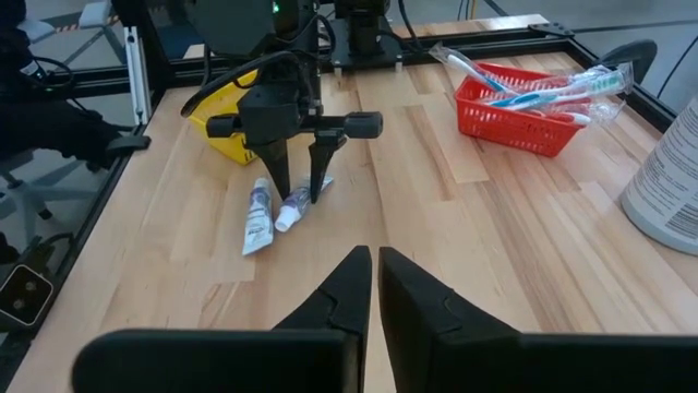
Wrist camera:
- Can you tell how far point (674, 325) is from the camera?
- Roughly 29.1 cm
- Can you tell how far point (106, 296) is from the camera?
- Roughly 34.0 cm
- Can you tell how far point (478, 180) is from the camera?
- Roughly 42.1 cm
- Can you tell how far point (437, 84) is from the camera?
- Roughly 58.1 cm
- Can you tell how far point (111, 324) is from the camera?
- Roughly 31.9 cm
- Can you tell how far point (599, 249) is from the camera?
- Roughly 34.6 cm
